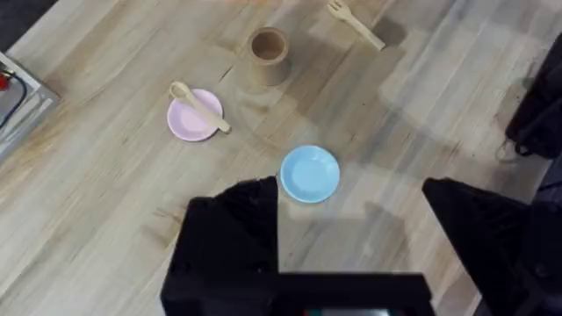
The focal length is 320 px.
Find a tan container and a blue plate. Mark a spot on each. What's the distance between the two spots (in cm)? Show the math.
Tan container: at (268, 43), depth ≈ 44.8 cm
Blue plate: at (309, 172), depth ≈ 43.5 cm
Offset across the image ≈ 18.9 cm
Depth offset = 44.8 − 43.5 = 1.3 cm
Straight-line distance = √(offset across the image² + depth offset²) = √(18.9² + 1.3²) = 18.9 cm
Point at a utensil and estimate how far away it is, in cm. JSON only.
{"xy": [180, 91], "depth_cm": 46.2}
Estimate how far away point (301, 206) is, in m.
0.427
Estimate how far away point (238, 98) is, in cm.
47.2
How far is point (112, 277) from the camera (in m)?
0.412
